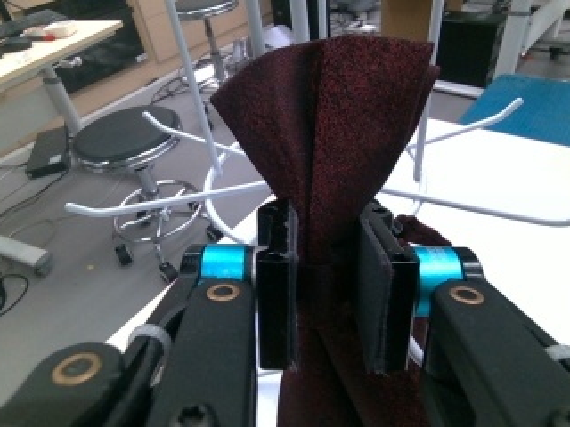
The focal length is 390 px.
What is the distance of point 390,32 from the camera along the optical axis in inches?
81.38

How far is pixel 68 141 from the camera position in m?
2.02

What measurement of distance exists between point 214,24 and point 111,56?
2.704 feet

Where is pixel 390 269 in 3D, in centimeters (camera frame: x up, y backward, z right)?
(-1.1, -7.6, 2.1)

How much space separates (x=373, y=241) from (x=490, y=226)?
1.272ft

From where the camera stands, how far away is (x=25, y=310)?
124.0 centimetres

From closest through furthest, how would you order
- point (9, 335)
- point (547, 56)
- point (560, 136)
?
point (9, 335) < point (560, 136) < point (547, 56)

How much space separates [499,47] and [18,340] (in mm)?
2318

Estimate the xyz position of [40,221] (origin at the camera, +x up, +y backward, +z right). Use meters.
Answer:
(-0.033, -1.590, -1.016)

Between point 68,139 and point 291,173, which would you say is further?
point 68,139

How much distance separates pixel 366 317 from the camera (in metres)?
0.09

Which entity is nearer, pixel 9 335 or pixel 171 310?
pixel 171 310

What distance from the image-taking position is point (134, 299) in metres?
1.23

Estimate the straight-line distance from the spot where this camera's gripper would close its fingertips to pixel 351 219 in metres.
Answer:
0.02

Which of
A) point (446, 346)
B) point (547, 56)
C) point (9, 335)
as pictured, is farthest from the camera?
point (547, 56)

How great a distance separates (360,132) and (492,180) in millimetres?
454

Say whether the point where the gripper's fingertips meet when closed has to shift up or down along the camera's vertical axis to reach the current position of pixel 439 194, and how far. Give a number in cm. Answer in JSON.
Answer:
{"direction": "up", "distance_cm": 3.0}

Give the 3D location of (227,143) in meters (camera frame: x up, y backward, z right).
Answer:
(0.351, -1.930, -0.288)

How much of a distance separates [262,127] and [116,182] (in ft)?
5.98

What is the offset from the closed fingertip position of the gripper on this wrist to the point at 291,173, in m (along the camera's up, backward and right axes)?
(0.017, 0.025, -0.008)

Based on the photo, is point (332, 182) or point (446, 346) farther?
point (332, 182)

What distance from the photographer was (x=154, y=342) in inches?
2.62

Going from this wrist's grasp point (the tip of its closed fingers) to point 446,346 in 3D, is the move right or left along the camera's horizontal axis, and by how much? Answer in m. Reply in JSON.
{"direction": "right", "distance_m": 0.019}

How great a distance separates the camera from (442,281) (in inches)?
3.15

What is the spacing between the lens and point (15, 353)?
1.13 metres

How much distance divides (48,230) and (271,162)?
172.7 centimetres

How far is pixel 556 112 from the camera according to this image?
1378 mm
